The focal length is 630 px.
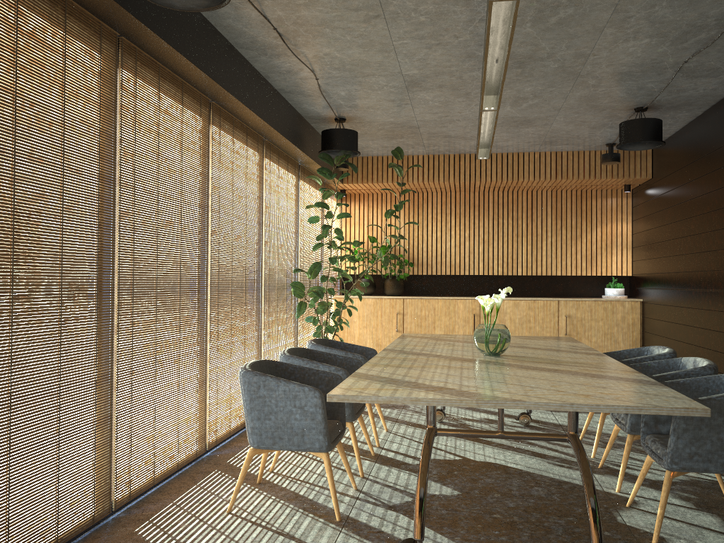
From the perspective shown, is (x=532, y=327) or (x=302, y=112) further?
(x=532, y=327)

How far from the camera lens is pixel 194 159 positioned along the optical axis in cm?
512

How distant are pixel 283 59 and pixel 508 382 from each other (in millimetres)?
3579

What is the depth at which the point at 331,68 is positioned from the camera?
5.85 meters

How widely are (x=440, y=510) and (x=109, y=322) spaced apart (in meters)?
2.47

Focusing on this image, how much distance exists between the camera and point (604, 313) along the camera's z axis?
386 inches

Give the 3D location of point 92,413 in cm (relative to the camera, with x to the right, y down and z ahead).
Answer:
(-161, 85, 374)

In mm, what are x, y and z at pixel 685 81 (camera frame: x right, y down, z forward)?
(3177, -1865, 6158)

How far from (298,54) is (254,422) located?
3.22 meters

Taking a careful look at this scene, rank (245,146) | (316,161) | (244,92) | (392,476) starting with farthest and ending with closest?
(316,161)
(245,146)
(244,92)
(392,476)

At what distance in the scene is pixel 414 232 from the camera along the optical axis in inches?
430

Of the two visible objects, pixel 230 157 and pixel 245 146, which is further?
pixel 245 146

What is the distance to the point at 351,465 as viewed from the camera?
5.13 metres

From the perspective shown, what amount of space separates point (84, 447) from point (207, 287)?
196 cm

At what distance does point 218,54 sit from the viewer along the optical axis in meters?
5.00

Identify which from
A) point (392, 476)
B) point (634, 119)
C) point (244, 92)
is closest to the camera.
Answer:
point (392, 476)

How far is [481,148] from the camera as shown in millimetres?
6430

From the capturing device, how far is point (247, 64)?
5639 millimetres

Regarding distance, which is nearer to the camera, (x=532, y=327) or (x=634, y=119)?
(x=634, y=119)

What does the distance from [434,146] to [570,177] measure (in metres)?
2.11

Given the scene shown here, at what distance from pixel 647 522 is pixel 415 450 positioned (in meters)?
2.11

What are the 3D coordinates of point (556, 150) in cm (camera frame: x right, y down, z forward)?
(290, -181, 936)

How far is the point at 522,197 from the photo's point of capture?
10.6 meters
